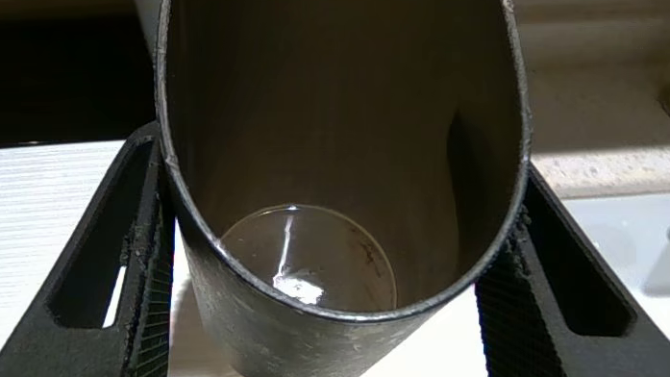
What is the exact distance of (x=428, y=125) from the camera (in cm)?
11.7

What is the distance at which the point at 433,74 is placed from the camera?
11.2 centimetres

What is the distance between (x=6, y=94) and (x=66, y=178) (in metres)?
0.076

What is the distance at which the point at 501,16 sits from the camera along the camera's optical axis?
0.090m

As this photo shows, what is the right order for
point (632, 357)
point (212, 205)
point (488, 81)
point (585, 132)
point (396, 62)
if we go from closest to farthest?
point (632, 357) → point (488, 81) → point (396, 62) → point (212, 205) → point (585, 132)

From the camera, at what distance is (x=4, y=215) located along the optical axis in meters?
0.287

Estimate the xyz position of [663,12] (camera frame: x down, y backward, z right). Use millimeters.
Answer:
(-124, -462, 229)

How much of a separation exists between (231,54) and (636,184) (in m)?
0.375

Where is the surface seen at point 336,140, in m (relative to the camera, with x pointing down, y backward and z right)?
(-0.011, -0.142, 0.000)

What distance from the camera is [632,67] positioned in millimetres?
476

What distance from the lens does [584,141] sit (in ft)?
1.430

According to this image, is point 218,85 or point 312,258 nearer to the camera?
point 218,85

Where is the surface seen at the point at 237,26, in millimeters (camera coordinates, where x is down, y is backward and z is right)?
(-30, -113, -18)

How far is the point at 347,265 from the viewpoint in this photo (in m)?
0.153

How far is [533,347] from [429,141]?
5.1cm

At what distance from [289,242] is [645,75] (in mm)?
404

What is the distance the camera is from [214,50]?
11.3cm

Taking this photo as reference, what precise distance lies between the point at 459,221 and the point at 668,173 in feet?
1.237

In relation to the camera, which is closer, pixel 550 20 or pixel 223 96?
pixel 223 96

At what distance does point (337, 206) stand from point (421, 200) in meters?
0.036

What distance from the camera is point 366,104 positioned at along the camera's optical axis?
0.130 meters

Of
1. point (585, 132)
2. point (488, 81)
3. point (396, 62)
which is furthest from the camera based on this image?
point (585, 132)
